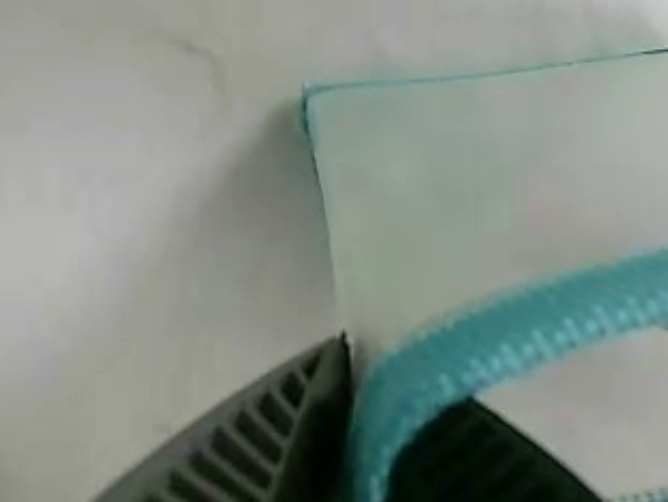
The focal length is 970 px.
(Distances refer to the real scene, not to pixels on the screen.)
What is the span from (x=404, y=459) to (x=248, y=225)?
19.5 cm

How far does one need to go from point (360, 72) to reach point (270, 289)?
73 millimetres

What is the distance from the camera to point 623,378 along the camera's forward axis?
0.27 metres

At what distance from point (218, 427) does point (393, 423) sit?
0.067ft

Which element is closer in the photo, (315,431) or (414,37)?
(315,431)

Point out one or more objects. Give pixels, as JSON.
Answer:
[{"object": "pouch", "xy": [580, 154]}]

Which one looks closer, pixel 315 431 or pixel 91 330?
pixel 315 431

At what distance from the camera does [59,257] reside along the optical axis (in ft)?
1.01

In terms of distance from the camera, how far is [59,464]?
307mm

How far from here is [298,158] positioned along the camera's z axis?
302 mm

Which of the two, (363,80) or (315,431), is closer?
(315,431)

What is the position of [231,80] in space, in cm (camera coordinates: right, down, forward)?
(-3.2, -5.3, 30.4)

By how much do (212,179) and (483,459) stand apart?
0.21 meters

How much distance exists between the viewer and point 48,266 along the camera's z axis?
0.31 metres

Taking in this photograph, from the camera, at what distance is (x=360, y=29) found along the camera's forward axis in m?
0.30

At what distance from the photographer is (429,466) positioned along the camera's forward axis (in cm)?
11.2

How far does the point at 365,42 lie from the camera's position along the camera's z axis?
0.982ft

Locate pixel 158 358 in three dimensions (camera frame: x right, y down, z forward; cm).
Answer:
(-5.3, 3.2, 30.5)
